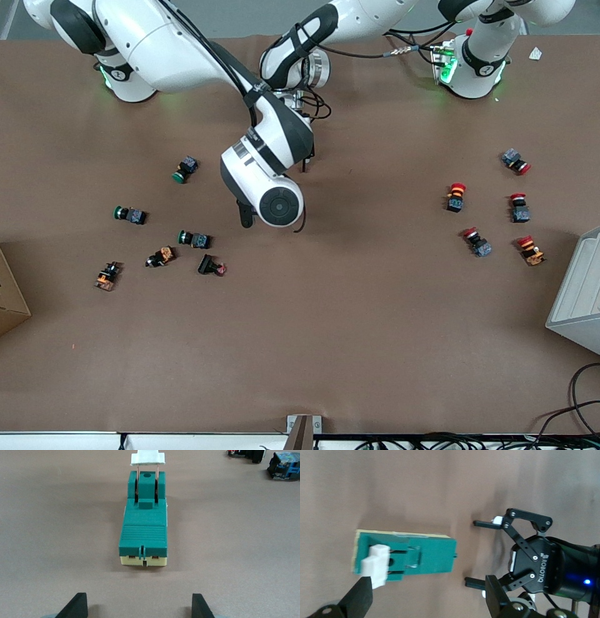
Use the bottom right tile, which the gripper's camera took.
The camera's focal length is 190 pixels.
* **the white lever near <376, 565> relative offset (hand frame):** Left: 4.6 centimeters / up: 0.9 centimeters / forward: 0.5 centimeters.
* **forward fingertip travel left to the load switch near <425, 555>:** 6.5 centimeters.
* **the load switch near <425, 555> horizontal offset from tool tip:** Left: 0.7 centimeters.
